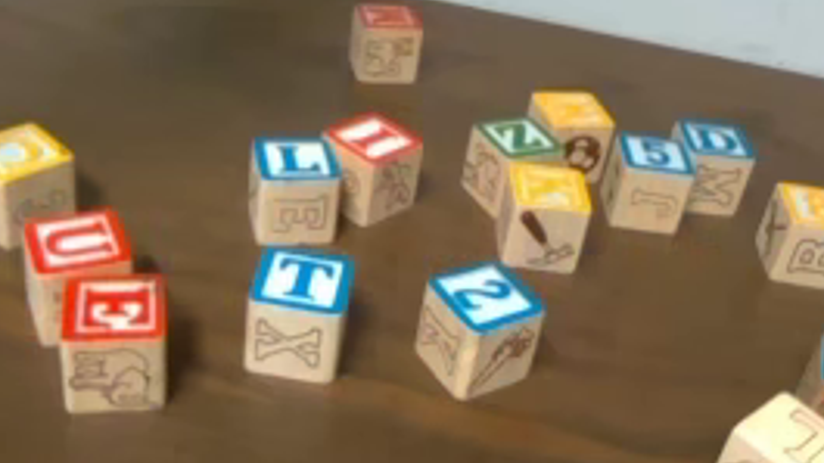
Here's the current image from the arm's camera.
Treated as a south-up map, would the yellow block near (20, 150) lie to the north of the pale block near (480, 321)? Return JSON. Answer: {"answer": "no"}
In pixel coordinates with the origin at the top-left and y increasing downward, which has the larger y value: the yellow block near (20, 150) or the pale block near (480, 321)? Return JSON. Answer: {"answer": "the pale block"}
Is the pale block near (480, 321) the wrong answer to 'which is more to the right in this image, the pale block near (480, 321) or the yellow block near (20, 150)?'
Return JSON. Answer: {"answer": "no"}
Looking at this photo, which side of the pale block near (480, 321) holds the yellow block near (20, 150), left or right? Return JSON. Answer: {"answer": "left"}
